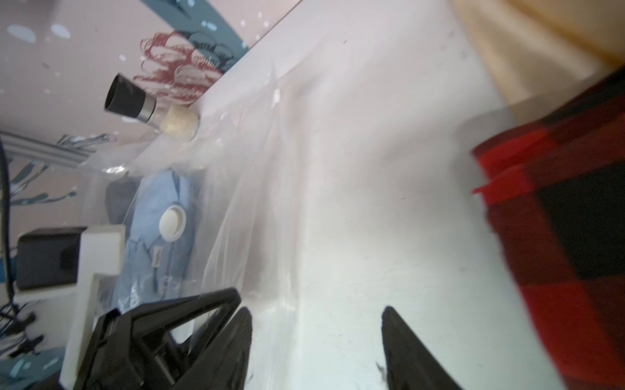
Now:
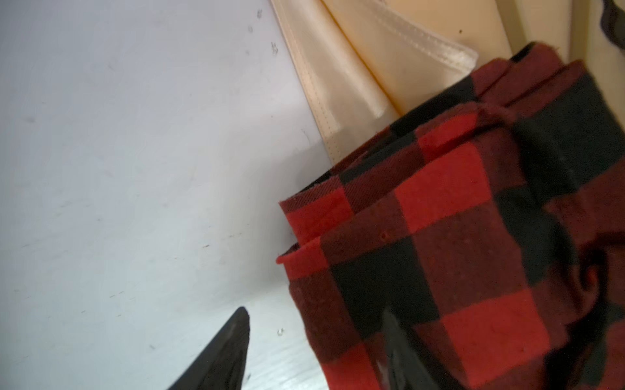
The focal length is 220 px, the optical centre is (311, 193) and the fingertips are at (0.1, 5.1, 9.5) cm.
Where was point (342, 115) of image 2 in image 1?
[533, 87]
